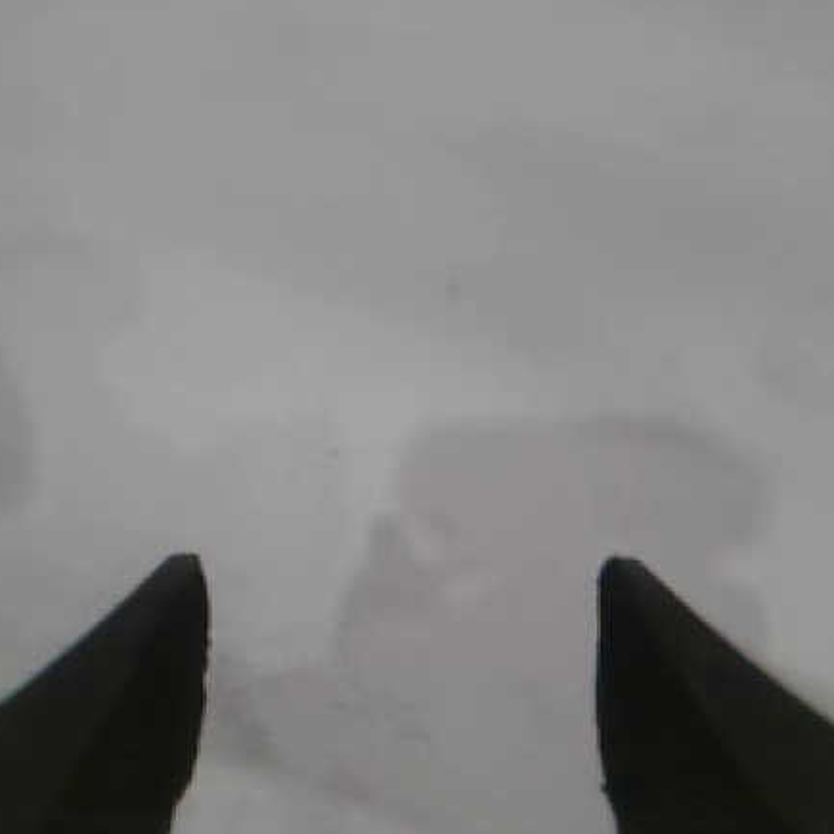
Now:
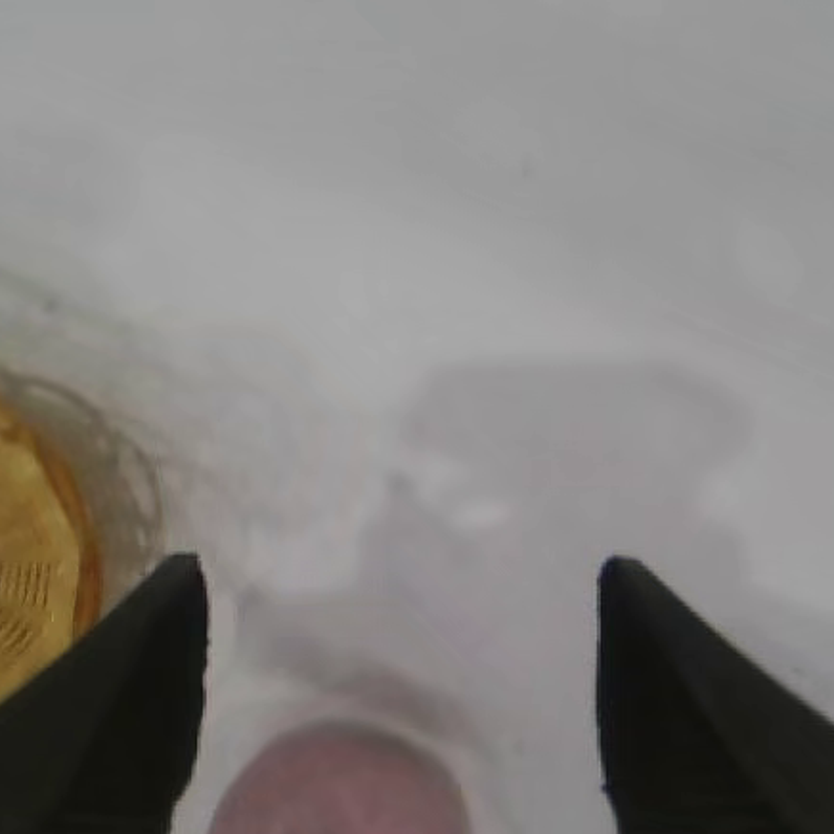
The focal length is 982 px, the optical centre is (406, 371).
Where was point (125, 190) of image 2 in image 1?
[28, 344]
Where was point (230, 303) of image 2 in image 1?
[146, 457]
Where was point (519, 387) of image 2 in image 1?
[466, 526]
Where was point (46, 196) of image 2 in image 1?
out of view
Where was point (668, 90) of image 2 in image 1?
[596, 196]
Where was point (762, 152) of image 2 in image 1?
[701, 252]
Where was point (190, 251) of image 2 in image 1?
[100, 404]
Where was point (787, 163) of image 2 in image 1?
[729, 262]
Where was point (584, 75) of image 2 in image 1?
[506, 187]
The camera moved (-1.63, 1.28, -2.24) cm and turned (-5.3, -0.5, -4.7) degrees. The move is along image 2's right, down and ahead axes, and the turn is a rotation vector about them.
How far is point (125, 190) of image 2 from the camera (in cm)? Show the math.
Match in image 1: (28, 344)
Lens distortion: small
Corrected for the turn = (28, 344) rotated by (5.3, 0.5, 4.7) degrees = (42, 222)
Disparity in x = 42 − 125 = -83 px
Pixels from centre = 42 − 406 = -364 px
Depth = (focal length × move right − pixels from centre × move ahead) ÷ disparity = (982 × (-1.63) − (-364) × (-2.24)) ÷ (-83) = (-1600.66 − 815.36) ÷ (-83) = -2416.02 ÷ (-83) = 29.1 cm
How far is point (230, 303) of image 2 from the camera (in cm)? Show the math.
Match in image 1: (146, 457)
Lens distortion: small
Corrected for the turn = (146, 457) rotated by (5.3, 0.5, 4.7) degrees = (153, 345)
Disparity in x = 153 − 230 = -77 px
Pixels from centre = 153 − 406 = -253 px
Depth = (focal length × move right − pixels from centre × move ahead) ÷ disparity = (982 × (-1.63) − (-253) × (-2.24)) ÷ (-77) = (-1600.66 − 566.72) ÷ (-77) = -2167.38 ÷ (-77) = 28.1 cm
